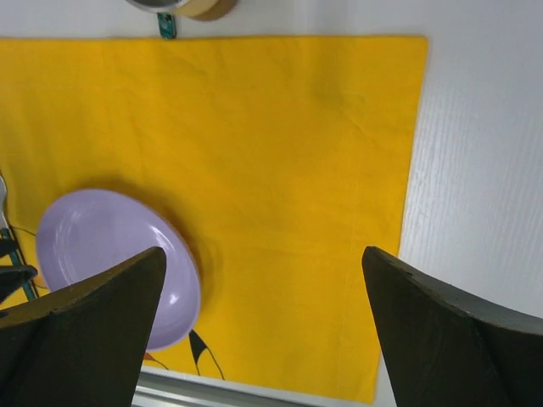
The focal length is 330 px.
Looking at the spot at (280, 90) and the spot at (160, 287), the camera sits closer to the spot at (160, 287).
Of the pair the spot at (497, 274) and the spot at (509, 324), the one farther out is the spot at (497, 274).
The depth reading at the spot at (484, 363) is 7 cm.
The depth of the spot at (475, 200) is 28 cm.
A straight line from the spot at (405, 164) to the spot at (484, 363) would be 23 cm long.
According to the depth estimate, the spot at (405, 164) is 28 cm from the camera.
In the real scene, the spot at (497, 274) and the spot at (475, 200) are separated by 8 cm, point to point.
